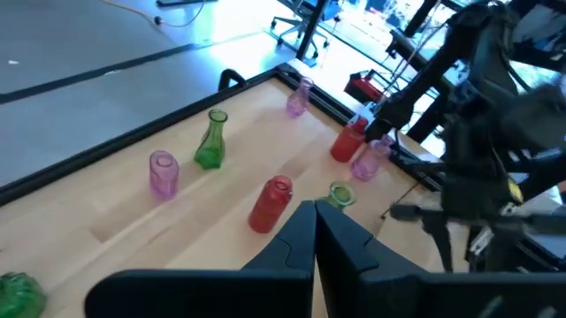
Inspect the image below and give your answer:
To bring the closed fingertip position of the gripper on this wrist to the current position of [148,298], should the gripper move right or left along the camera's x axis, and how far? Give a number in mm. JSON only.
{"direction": "left", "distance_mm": 27}

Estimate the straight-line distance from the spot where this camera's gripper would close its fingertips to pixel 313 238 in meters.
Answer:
0.037

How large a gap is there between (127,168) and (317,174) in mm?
412

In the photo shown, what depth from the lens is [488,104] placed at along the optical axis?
35.4cm

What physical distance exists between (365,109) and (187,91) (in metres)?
1.495

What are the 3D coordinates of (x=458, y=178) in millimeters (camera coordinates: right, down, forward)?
(216, 21, 354)

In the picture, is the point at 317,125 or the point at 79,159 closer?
the point at 79,159

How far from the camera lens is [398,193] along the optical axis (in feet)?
2.475

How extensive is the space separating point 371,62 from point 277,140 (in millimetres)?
2831

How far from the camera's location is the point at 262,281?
34 mm

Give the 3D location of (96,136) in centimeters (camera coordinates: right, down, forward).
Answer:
(-102.2, -13.7, 153.8)

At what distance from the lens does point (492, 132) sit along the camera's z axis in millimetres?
319

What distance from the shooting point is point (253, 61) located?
100.07 inches

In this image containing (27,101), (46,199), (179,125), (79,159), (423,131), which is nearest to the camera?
(46,199)

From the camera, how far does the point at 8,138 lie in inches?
54.44

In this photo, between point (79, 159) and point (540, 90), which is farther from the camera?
point (79, 159)

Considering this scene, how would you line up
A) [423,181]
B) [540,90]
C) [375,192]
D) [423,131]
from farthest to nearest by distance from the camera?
[423,131] > [423,181] > [375,192] > [540,90]

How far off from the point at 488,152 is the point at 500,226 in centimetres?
8.7

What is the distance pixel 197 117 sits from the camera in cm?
69.1

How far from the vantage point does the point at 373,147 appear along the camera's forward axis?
69.8 cm

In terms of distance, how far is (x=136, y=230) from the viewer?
0.476 meters

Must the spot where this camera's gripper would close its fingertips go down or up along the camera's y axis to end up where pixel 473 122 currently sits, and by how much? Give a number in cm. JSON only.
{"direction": "up", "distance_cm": 6.8}

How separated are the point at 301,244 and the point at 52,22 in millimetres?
2755

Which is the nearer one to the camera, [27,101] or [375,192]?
[375,192]

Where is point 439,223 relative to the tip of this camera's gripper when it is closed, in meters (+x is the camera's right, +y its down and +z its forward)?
(0.182, 0.057, 0.245)

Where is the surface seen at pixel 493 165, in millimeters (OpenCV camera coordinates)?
(245, 5, 334)

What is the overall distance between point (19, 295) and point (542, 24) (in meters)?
1.264
